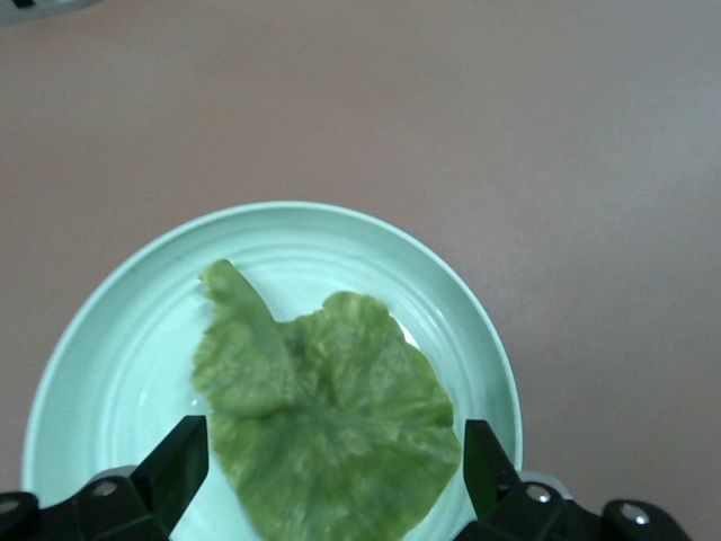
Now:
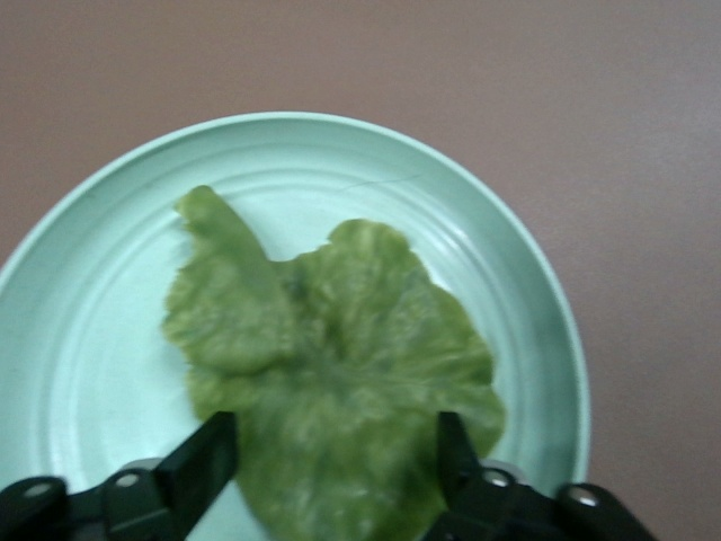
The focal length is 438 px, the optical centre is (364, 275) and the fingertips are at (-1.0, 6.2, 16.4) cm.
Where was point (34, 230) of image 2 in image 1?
[89, 300]
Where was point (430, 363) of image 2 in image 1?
[402, 409]
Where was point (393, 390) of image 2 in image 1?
[372, 431]
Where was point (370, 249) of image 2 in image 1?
[356, 316]
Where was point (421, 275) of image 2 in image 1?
[397, 335]
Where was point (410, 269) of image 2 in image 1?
[388, 331]
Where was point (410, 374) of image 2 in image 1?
[386, 418]
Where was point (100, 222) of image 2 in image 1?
[138, 290]
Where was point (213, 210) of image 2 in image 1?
[231, 281]
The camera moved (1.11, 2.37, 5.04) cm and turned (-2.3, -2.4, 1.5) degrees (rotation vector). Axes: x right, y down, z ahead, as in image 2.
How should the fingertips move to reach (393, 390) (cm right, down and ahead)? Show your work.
Same point in image 1: (372, 431)
Lens distortion: small
Without the rotation = (372, 431) rotated by (2.3, 2.4, -1.5) degrees = (394, 411)
Parallax in y = 411 - 390 = 21 px
Pixels from centre = 411 - 275 = 136 px
Depth = (focal length · move down - pixels from centre · move ahead) / parallax = (438 · 2.37 - 136 · 5.04) / 21 = (1038.06 - 685.44) / 21 = 352.62 / 21 = 16.8 cm
Right of the camera = (x - centre x) · depth / focal length = (393 - 364) · 16.8 / 438 = 1.1 cm
Down from the camera = (y - centre y) · depth / focal length = (390 - 275) · 16.8 / 438 = 4.4 cm
From the fingertips = (right, down, depth) - fingertips = (1.1, 4.4, 16.8) - (-1.0, 6.2, 16.4) = (2.1, -1.8, 0.4) cm
Between the fingers? maybe
